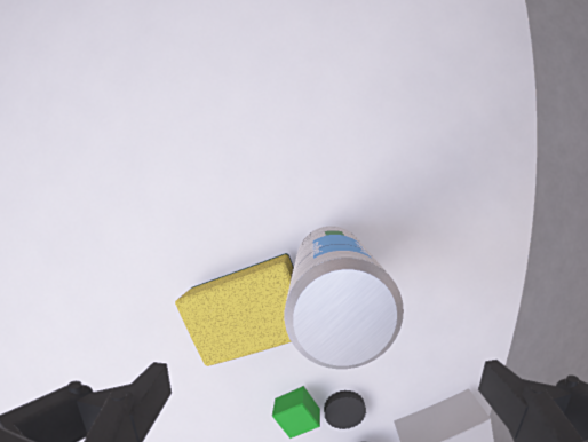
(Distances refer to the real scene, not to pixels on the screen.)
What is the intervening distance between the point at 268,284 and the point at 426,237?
13.3 cm

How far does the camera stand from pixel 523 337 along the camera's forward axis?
46.40 inches

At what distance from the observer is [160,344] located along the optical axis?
0.959 feet

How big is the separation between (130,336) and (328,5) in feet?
1.142

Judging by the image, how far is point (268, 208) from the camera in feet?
0.904

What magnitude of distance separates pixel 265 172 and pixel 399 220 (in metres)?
0.114

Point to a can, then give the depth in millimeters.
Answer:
[341,301], 143 millimeters

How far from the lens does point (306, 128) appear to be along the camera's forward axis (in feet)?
0.879

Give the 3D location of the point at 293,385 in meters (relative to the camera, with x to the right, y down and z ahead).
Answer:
(-0.001, 0.147, 0.289)

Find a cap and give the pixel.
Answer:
(344,409)

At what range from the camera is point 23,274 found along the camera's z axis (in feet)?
0.971

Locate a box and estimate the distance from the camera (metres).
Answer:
[445,437], 0.234 metres

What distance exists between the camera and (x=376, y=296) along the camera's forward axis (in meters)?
0.142

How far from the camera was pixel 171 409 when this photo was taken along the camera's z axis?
0.299 m

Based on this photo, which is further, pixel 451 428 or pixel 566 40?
pixel 566 40

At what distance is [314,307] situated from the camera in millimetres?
143

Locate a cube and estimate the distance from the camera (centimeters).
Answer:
(296, 412), 25.9 centimeters

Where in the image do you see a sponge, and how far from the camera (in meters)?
[238,312], 0.244 meters

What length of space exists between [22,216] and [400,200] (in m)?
0.373

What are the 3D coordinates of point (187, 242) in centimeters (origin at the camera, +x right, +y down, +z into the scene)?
(-8.9, 1.8, 28.2)
